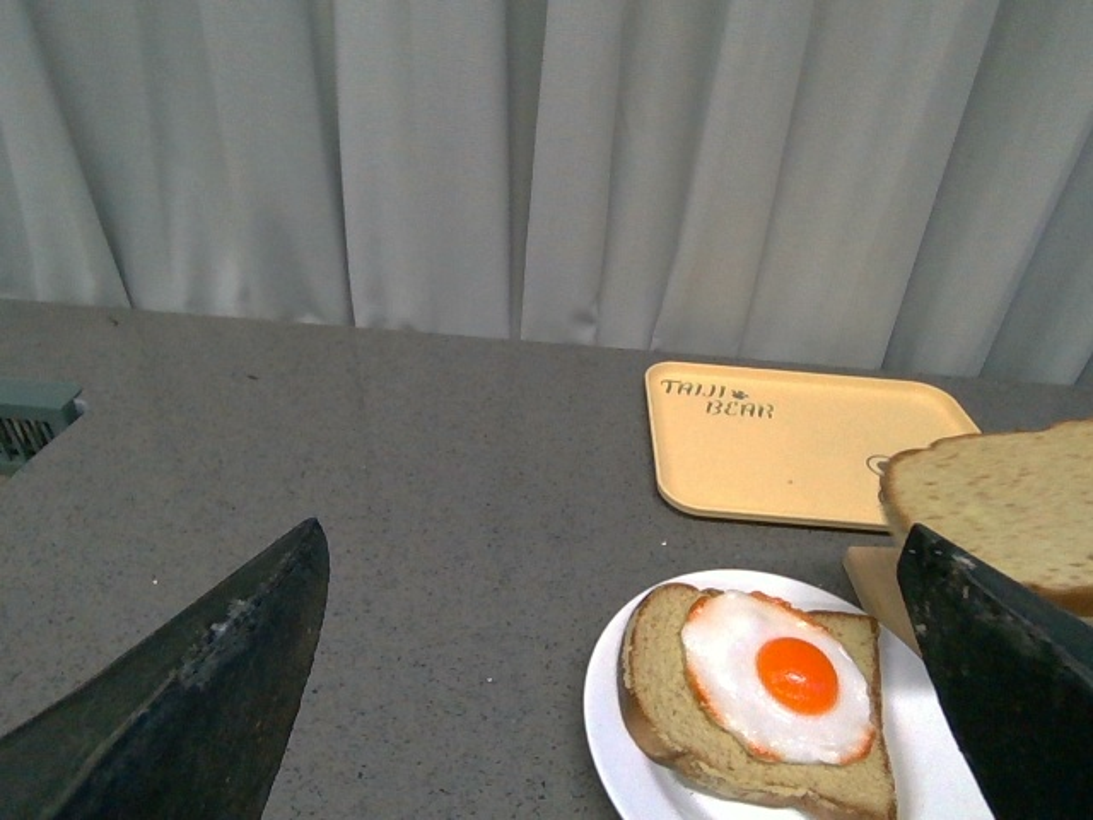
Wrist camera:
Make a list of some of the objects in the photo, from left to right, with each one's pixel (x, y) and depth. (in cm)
- yellow cutting board: [738, 443], 60.7 cm
- fried egg: [769, 673], 32.8 cm
- gray curtain: [900, 185], 62.9 cm

